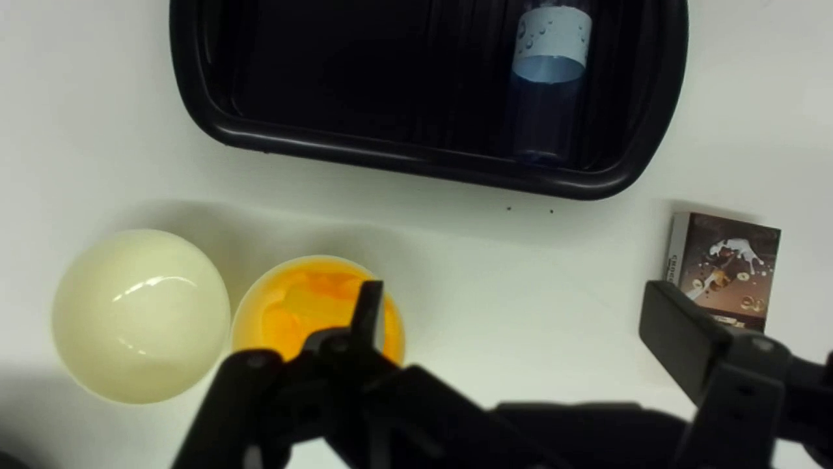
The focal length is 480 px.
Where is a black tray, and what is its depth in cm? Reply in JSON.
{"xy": [390, 156], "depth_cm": 23.0}
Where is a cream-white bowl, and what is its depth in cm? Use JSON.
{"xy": [140, 318], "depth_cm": 24.4}
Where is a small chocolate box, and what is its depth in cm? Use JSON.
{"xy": [731, 268], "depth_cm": 24.9}
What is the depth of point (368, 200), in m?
0.265
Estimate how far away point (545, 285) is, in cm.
26.8
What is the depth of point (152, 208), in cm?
26.3
